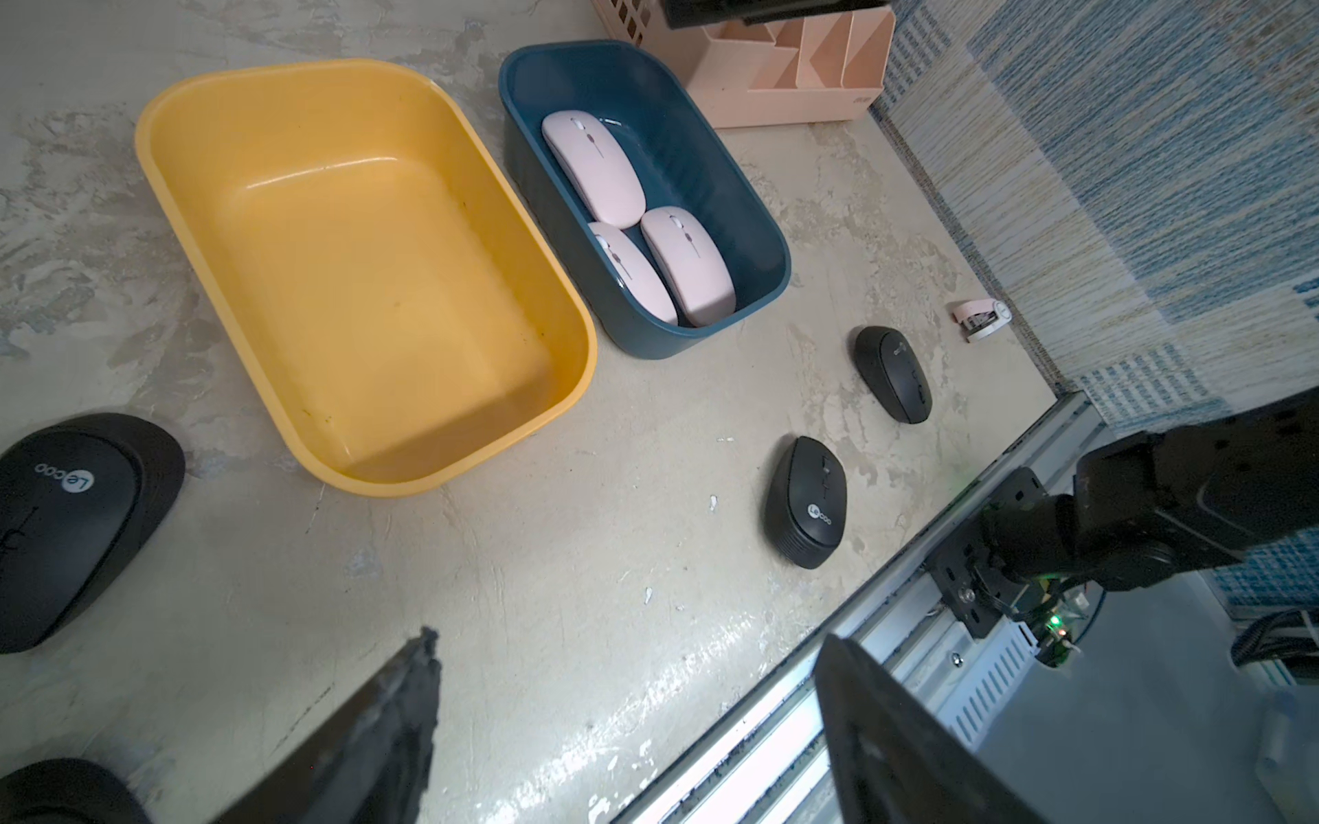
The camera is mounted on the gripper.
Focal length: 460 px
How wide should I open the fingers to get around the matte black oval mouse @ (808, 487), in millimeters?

60 mm.

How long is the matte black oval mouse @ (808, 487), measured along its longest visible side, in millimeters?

89 mm.

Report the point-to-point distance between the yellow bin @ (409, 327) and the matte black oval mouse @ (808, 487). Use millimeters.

296 mm.

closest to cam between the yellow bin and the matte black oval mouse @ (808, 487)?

The yellow bin.

